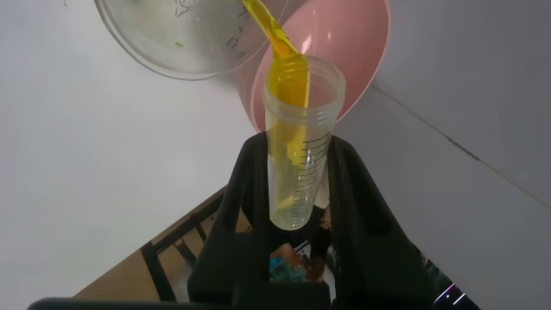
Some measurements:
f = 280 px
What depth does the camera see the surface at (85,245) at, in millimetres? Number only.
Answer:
308
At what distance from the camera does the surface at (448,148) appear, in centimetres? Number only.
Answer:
38.1
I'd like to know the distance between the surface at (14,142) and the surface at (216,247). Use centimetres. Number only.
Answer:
21.2
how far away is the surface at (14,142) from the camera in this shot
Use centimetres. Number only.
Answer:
19.7
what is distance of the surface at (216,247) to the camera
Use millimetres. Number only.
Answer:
77
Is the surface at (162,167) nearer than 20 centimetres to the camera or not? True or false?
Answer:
False
